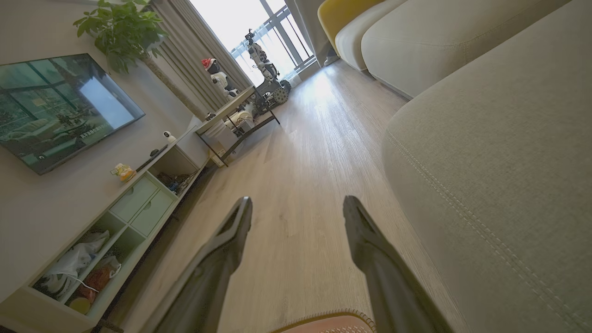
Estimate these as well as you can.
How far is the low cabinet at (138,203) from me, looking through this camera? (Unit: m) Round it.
1.55

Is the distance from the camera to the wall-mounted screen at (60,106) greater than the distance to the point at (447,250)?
Yes

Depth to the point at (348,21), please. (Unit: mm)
2302

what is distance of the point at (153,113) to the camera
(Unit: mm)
2479

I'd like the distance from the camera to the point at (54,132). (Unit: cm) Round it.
156

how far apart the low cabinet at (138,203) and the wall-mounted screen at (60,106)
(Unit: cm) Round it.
101

